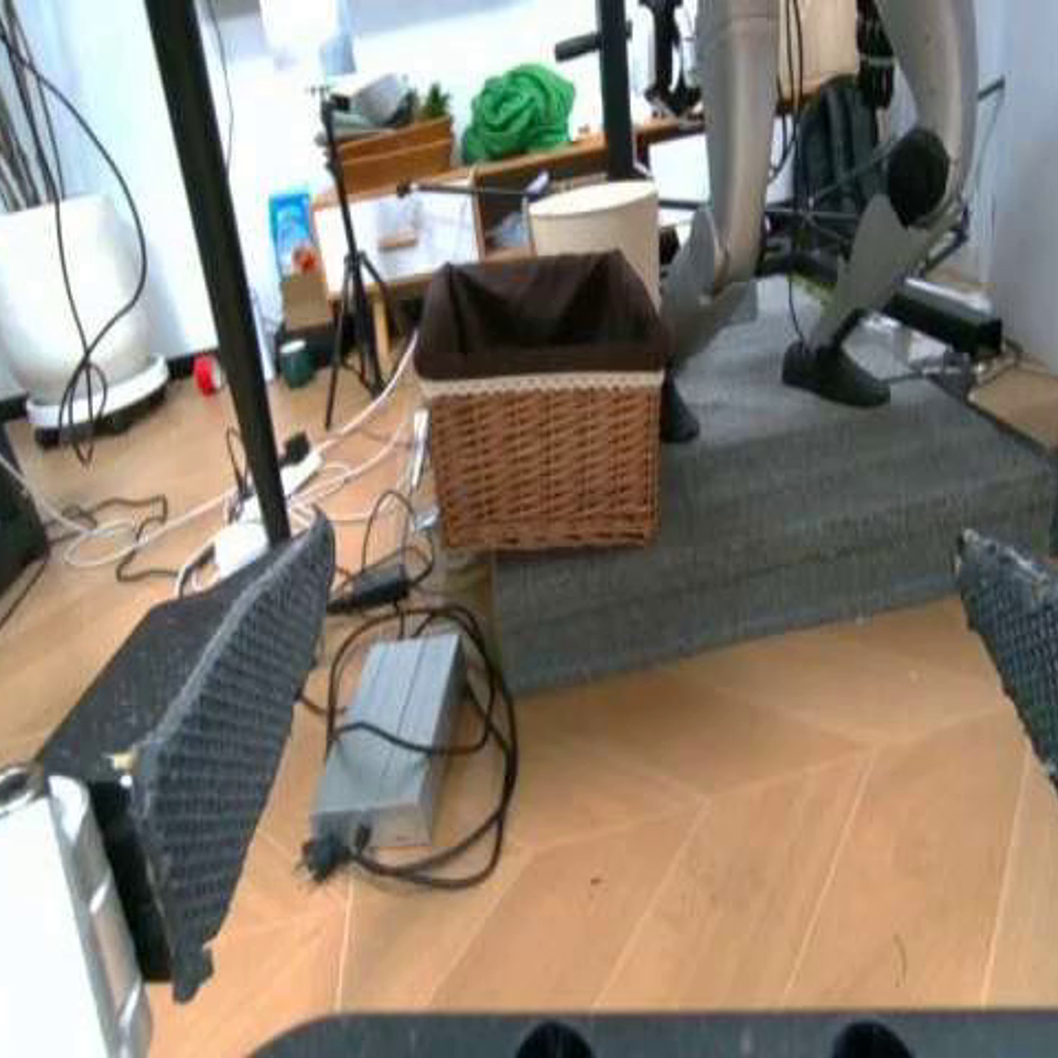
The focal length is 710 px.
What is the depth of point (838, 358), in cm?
122.7
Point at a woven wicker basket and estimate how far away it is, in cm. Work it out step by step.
Pixel: (545, 461)
Opposite edges: (436, 465), (658, 457)
Size in pixels = √((658 - 436)² + (465 - 457)²) = 222 px
Physical size ≈ 29.0 cm
Distance from the camera = focal length × physical size / size in pixels = 710 × 29.0 / 222 = 92.7 cm
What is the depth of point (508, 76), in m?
2.191
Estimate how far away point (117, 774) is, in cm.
6.7
